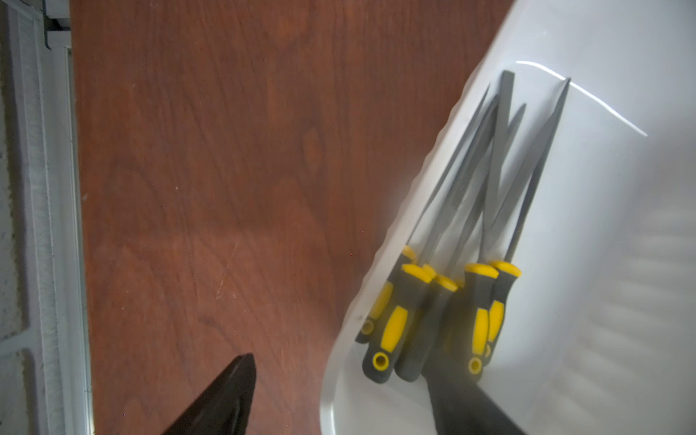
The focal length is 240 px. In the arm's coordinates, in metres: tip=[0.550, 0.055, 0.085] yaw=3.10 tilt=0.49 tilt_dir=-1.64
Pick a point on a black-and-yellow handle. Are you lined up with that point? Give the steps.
Black-and-yellow handle: pixel (388, 337)
Where the gripper would land: (343, 301)
Gap right in the picture: about 0.026 m
Gap up in the picture: about -0.012 m
Picture right, in the arm's axes = (cos(yaw), sin(yaw)) = (cos(3.10), sin(3.10)) = (-0.999, 0.042)
Picture up, in the arm's axes = (-sin(yaw), cos(yaw)) = (-0.042, -0.999)
Move = gap right * picture right + gap up * picture up = 0.026 * (-0.999, 0.042) + (-0.012) * (-0.042, -0.999) = (-0.025, 0.013) m
New position = tip + move = (0.550, 0.055) + (-0.025, 0.013) = (0.525, 0.068) m
Length of the move = sqrt((-0.025)^2 + 0.013^2) = 0.028 m
Lined up (within 0.02 m)? 0.028 >= 0.02, so no
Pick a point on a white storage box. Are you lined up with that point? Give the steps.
White storage box: pixel (593, 366)
Where the gripper would land: (343, 301)
Gap right in the picture: about 0.166 m
Gap up in the picture: about -0.039 m
Picture right, in the arm's axes = (cos(yaw), sin(yaw)) = (cos(3.10), sin(3.10)) = (-0.999, 0.042)
Picture up, in the arm's axes = (-sin(yaw), cos(yaw)) = (-0.042, -0.999)
Move = gap right * picture right + gap up * picture up = 0.166 * (-0.999, 0.042) + (-0.039) * (-0.042, -0.999) = (-0.164, 0.046) m
New position = tip + move = (0.550, 0.055) + (-0.164, 0.046) = (0.386, 0.101) m
Length of the move = sqrt((-0.164)^2 + 0.046^2) = 0.170 m
Lined up (within 0.02 m)? 0.170 >= 0.02, so no
